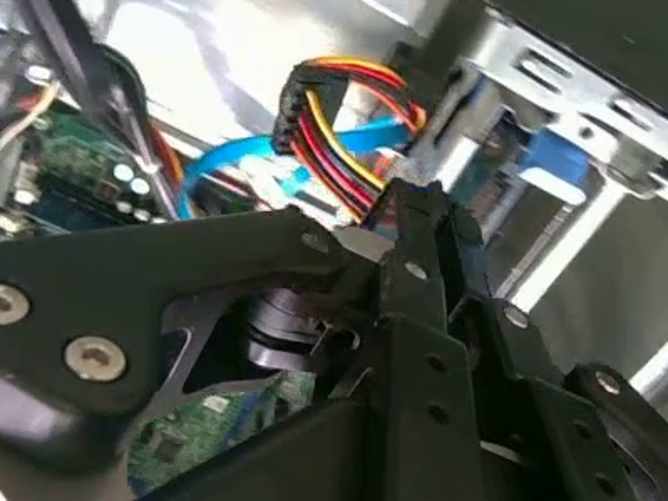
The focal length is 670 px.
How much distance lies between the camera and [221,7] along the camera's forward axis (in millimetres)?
307

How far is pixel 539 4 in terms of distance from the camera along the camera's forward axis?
131mm

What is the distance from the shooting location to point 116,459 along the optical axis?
0.072 meters

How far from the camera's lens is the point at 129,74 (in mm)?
257

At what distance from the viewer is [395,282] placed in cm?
11.2

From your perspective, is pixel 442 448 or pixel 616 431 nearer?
pixel 442 448

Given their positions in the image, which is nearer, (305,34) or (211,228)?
(211,228)

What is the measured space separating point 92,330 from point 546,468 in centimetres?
6.0

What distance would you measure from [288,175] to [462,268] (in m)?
0.145

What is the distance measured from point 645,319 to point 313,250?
5.87 inches

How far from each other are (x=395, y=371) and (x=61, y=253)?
4.4 cm

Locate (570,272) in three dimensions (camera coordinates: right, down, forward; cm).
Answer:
(10.6, 1.0, 29.2)

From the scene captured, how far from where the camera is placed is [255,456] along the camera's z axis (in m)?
0.073

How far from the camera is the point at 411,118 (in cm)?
22.2

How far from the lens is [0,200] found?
0.351m

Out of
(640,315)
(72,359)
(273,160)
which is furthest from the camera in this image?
(273,160)

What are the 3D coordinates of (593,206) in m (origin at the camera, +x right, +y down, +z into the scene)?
(0.070, -0.012, 0.174)

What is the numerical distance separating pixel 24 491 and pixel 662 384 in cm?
17.2

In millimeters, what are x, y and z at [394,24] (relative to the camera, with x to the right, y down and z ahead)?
(28, -103, 304)

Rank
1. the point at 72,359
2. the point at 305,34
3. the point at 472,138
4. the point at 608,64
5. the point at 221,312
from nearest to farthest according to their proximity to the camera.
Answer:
the point at 72,359 < the point at 221,312 < the point at 608,64 < the point at 472,138 < the point at 305,34

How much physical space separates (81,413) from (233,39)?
0.274 meters

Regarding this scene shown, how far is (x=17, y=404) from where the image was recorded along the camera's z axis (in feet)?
0.217

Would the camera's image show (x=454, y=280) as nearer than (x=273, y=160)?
Yes
